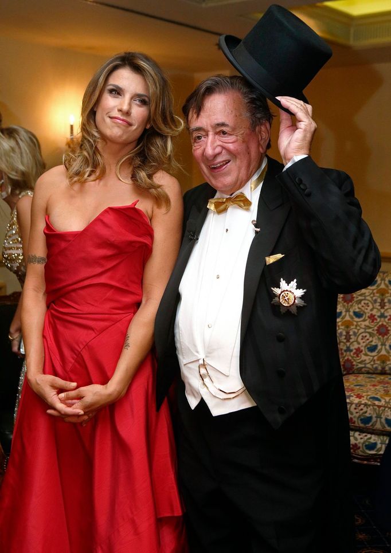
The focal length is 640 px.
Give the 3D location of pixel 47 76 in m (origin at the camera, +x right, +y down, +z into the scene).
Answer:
(-1.37, -1.85, 5.94)

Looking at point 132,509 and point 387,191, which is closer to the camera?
point 132,509

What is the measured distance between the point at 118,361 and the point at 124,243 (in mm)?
364

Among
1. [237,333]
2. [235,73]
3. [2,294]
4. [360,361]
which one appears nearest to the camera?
[237,333]

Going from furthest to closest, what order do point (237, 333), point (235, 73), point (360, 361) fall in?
point (235, 73) > point (360, 361) > point (237, 333)

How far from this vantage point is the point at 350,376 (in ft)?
13.9

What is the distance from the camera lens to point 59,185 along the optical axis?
2.10 m

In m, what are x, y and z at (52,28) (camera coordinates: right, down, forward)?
(-1.17, -2.02, 5.23)

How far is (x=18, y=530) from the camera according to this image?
1981mm

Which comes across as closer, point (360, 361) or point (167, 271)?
point (167, 271)

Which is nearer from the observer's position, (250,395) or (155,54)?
(250,395)

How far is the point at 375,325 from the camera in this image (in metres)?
4.31

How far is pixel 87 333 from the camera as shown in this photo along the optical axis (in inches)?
79.3

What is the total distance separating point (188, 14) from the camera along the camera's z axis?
15.3ft

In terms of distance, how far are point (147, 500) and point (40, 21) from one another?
4.19m

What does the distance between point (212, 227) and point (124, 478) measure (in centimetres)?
82

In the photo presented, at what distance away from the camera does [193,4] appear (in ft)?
14.4

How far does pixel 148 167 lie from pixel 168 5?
2.78 meters

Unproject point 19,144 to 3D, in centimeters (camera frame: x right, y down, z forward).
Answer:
(-84, -63, 307)

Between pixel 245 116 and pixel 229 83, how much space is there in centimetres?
11

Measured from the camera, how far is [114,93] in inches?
79.6

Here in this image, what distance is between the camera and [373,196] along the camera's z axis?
5.89 metres

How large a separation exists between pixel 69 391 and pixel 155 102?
3.10ft
